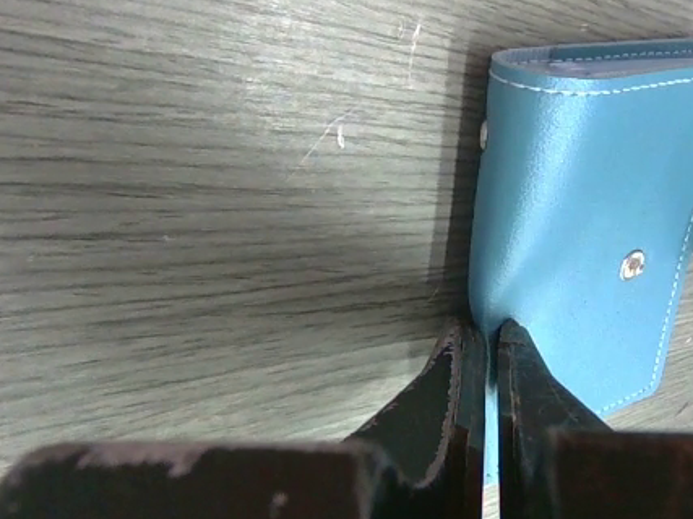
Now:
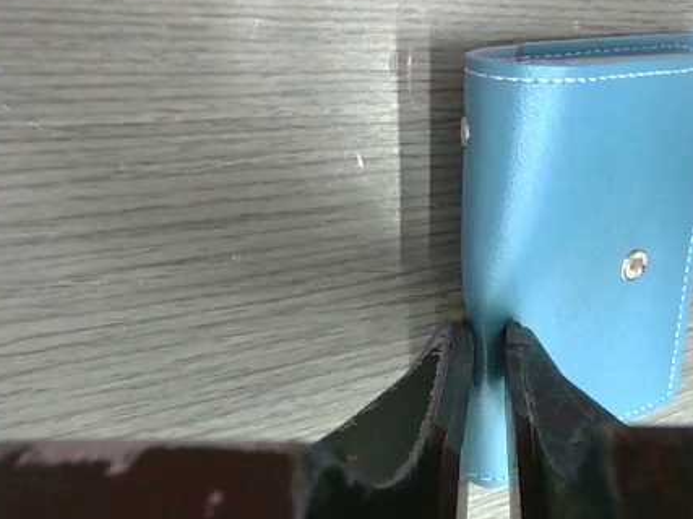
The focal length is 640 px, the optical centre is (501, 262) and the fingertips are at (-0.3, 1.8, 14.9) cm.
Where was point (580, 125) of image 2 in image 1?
[598, 137]
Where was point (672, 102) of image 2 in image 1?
[686, 110]
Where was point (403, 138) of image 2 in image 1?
[419, 137]
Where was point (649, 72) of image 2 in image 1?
[670, 81]
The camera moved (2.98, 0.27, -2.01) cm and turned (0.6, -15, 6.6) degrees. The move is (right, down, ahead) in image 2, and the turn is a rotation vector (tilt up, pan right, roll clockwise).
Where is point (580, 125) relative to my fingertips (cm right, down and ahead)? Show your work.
Match in image 1: (598, 137)
Lens distortion: small
Without the rotation = (598, 137) rotated by (-0.6, 15, -6.6) degrees = (764, 114)
Shift in x = 764 - 580 = 184 px
Pixels from centre = 764 - 501 = 263 px
Depth = (focal length * move right - pixels from centre * move ahead) / shift = (640 * 2.98 - 263 * (-2.01)) / 184 = (1907.2 - (-528.63)) / 184 = 2435.83 / 184 = 13.2 cm
Right of the camera = (x - centre x) * depth / focal length = (580 - 501) * 13.2 / 640 = 1.6 cm
Down from the camera = (y - centre y) * depth / focal length = (125 - 262) * 13.2 / 640 = -2.8 cm
Offset = (right, down, depth) - fingertips = (1.6, -2.8, 13.2) - (-0.3, 1.8, 14.9) = (1.9, -4.6, -1.7) cm
Would closing now pinch that exact spot? no
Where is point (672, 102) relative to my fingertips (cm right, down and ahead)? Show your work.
Match in image 1: (686, 110)
Lens distortion: small
Without the rotation = (686, 110) rotated by (-0.6, 15, -6.6) degrees = (864, 67)
Shift in x = 864 - 672 = 192 px
Pixels from centre = 864 - 501 = 363 px
Depth = (focal length * move right - pixels from centre * move ahead) / shift = (640 * 2.98 - 363 * (-2.01)) / 192 = (1907.2 - (-729.63)) / 192 = 2636.83 / 192 = 13.7 cm
Right of the camera = (x - centre x) * depth / focal length = (672 - 501) * 13.7 / 640 = 3.7 cm
Down from the camera = (y - centre y) * depth / focal length = (102 - 262) * 13.7 / 640 = -3.4 cm
Offset = (right, down, depth) - fingertips = (3.7, -3.4, 13.7) - (-0.3, 1.8, 14.9) = (4.0, -5.2, -1.2) cm
Would closing now pinch that exact spot? no
